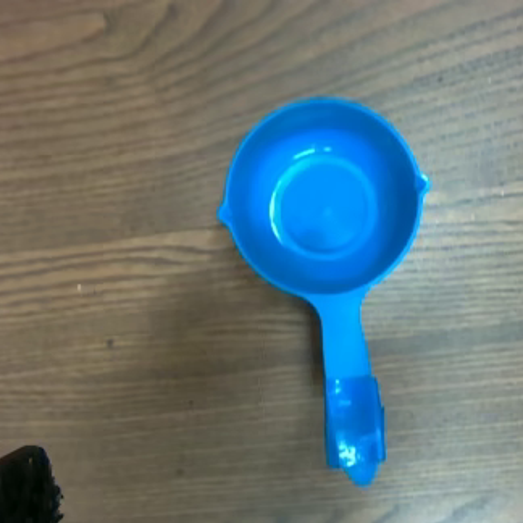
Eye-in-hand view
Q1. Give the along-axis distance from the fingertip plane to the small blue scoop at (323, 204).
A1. 194 mm

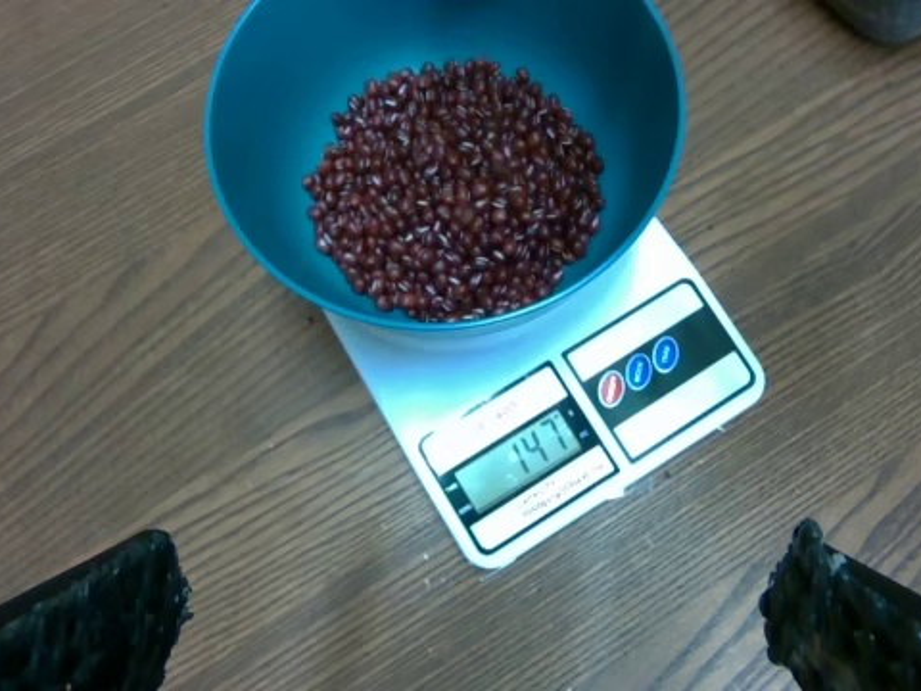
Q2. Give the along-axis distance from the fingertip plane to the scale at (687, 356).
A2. 173 mm

